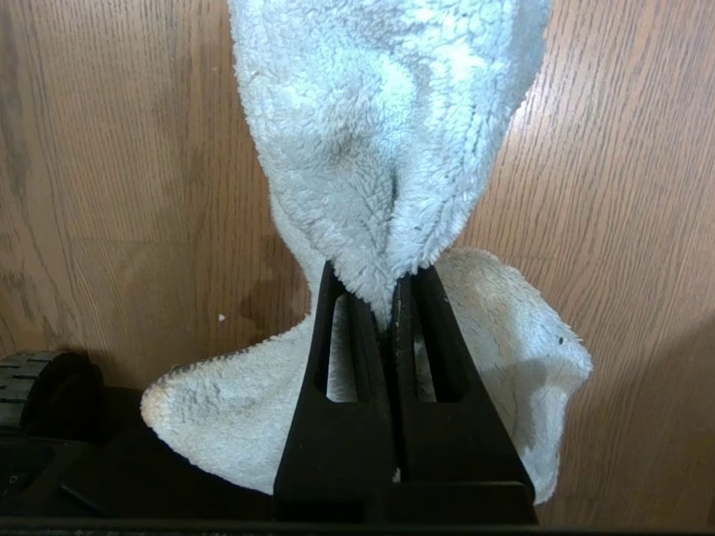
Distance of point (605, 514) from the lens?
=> 61.3 cm
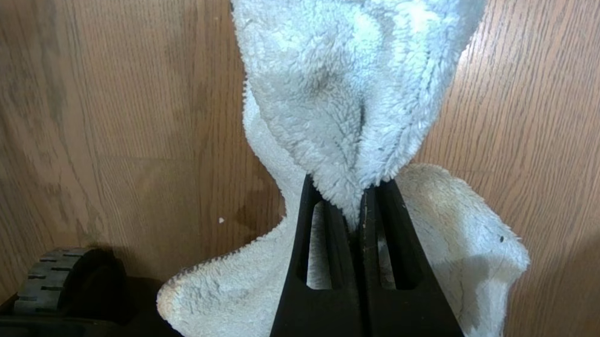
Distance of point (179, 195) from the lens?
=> 52.1 cm
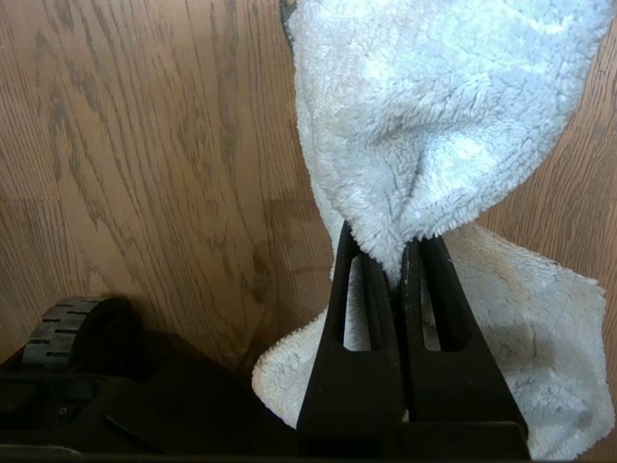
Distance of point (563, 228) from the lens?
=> 45.8 cm
